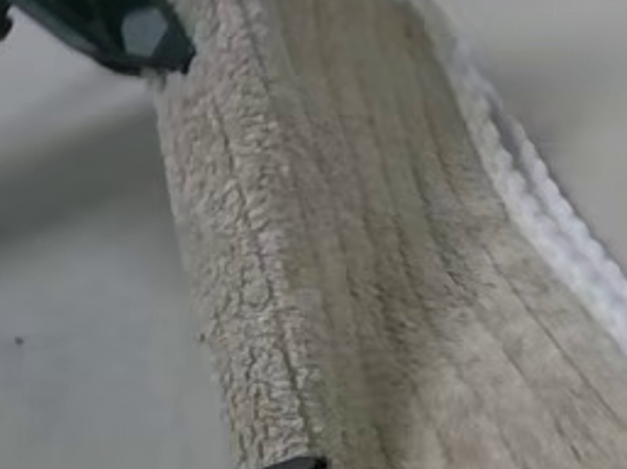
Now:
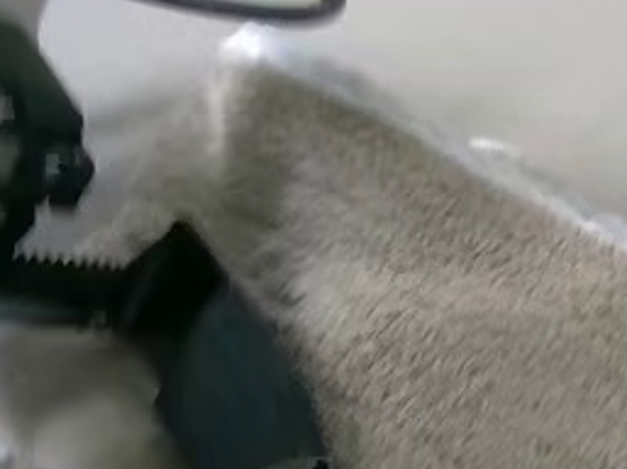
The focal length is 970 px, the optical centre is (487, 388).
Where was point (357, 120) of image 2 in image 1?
moved
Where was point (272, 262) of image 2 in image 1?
moved
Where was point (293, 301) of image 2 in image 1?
moved
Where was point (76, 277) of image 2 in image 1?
moved
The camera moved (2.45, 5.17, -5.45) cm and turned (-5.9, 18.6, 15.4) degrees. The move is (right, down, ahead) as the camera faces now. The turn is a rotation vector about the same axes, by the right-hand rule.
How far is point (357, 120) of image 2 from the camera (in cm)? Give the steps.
Same point in image 1: it moved, so can't triangulate
Estimated depth ≈ 19.6 cm
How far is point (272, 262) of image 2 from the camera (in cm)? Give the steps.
Same point in image 1: it moved, so can't triangulate
Estimated depth ≈ 19.3 cm
